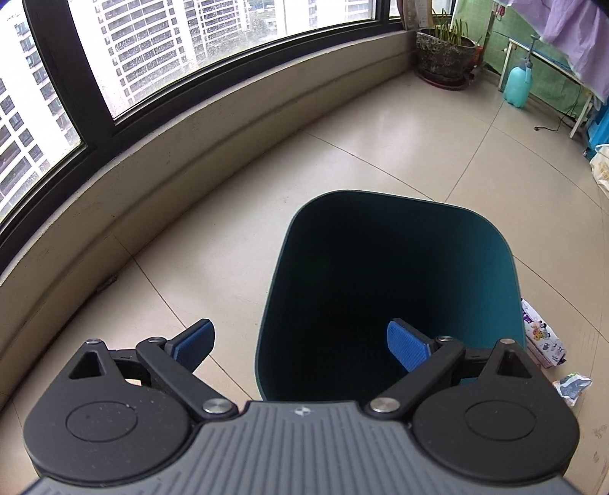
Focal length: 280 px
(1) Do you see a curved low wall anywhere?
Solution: yes
